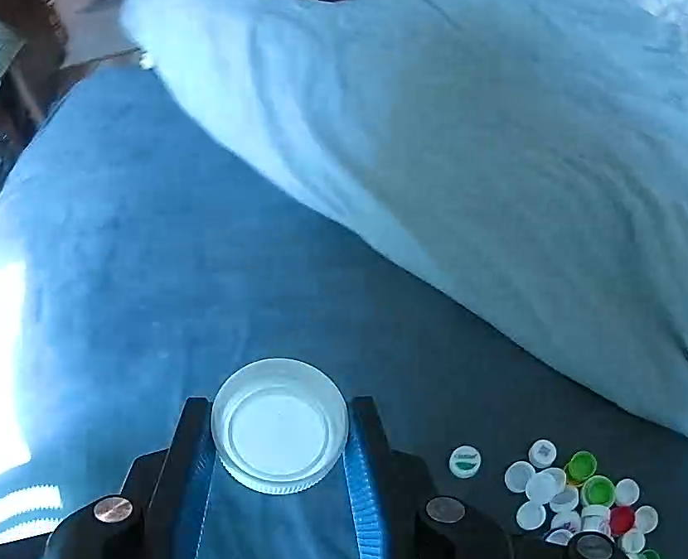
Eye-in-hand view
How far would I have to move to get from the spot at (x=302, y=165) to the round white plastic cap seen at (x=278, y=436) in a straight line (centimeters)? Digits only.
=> 60.4
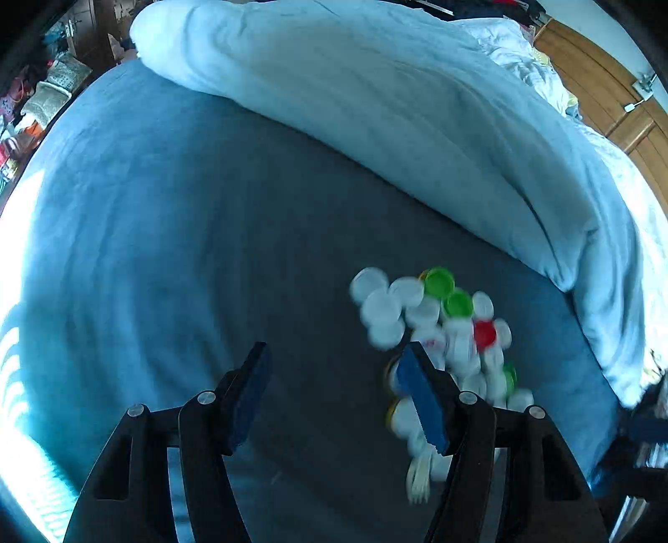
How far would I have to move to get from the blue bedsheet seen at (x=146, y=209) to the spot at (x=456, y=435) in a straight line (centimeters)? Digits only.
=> 28.5
